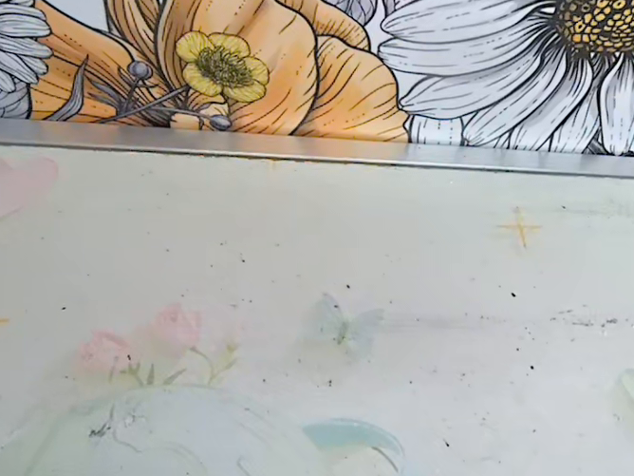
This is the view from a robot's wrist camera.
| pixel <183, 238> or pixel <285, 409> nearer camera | pixel <285, 409> |
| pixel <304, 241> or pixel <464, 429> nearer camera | pixel <464, 429> |
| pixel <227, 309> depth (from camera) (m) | 0.416 |
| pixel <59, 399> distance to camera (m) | 0.387 |
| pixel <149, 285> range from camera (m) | 0.427 |
